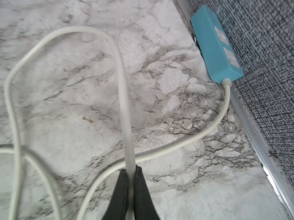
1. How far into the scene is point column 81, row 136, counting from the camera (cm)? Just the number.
18.0
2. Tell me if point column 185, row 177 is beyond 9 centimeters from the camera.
yes
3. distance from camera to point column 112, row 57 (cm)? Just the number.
22.2
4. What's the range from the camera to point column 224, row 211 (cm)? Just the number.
19.4
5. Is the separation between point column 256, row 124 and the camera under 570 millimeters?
yes
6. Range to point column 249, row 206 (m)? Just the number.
0.202
